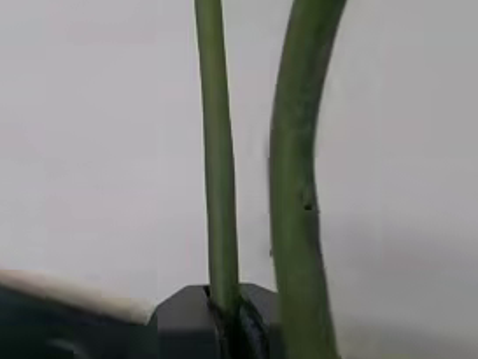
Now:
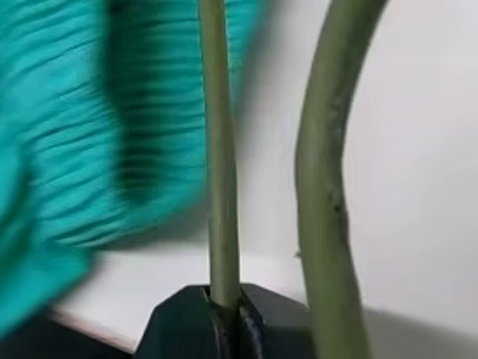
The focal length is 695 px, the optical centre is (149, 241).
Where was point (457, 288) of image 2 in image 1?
[0, 164]
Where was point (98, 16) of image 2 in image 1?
out of view
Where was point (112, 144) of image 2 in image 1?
out of view
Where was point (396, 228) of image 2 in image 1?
out of view
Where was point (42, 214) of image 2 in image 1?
out of view
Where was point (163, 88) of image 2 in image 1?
out of view
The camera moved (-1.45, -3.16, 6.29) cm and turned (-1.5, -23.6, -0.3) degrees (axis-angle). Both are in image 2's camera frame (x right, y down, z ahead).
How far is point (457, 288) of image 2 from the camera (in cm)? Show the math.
Same point in image 1: (0, 164)
Lens distortion: small
Without the rotation = (0, 164) rotated by (1.5, 23.6, 0.3) degrees = (291, 145)
Disparity in x = 291 − 457 = -166 px
Pixels from centre = 291 − 149 = 142 px
Depth = (focal length × move right − pixels from centre × move ahead) / disparity = (695 × (-1.45) − 142 × 6.29) / (-166) = (-1007.75 − 893.18) / (-166) = -1900.93 / (-166) = 11.5 cm
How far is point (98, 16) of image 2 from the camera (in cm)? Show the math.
Same point in image 1: out of view, so can't triangulate
Depth ≈ 12.9 cm
